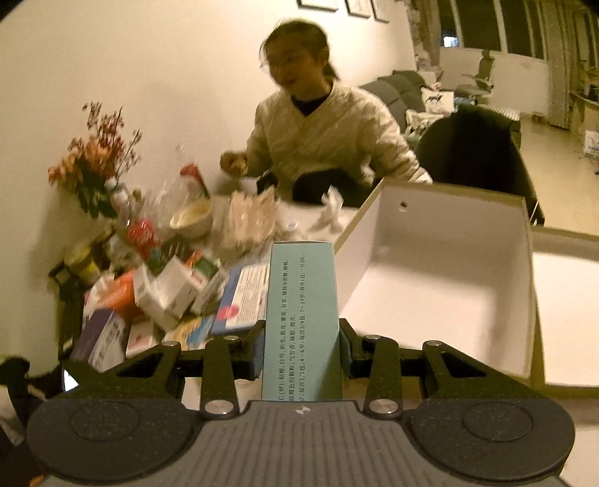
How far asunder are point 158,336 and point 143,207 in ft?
1.109

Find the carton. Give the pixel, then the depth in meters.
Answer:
(441, 285), 0.391 meters

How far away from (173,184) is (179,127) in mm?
294

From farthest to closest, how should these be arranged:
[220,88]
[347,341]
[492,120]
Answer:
[220,88] → [492,120] → [347,341]

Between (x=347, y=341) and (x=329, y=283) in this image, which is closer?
(x=347, y=341)

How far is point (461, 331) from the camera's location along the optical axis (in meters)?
0.326

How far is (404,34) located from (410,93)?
4.041ft

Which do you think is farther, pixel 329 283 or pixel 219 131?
pixel 219 131

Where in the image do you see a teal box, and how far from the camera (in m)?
(301,318), 0.121 m

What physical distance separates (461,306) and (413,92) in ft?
8.434

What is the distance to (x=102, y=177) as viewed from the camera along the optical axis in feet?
1.672

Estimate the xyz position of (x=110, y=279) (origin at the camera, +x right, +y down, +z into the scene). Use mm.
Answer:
(-374, 39, 448)

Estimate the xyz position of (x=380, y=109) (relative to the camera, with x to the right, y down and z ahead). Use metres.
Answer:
(0.220, -0.429, 0.704)

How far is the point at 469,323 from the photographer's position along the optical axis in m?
0.330

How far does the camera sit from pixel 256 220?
586mm

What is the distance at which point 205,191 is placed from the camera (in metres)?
0.741

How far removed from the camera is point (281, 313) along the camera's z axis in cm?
12.2

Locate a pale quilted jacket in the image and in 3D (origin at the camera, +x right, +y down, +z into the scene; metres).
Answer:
(325, 142), at (0.063, -0.345, 0.775)

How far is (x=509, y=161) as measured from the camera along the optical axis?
69.5cm

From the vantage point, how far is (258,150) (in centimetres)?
90.3
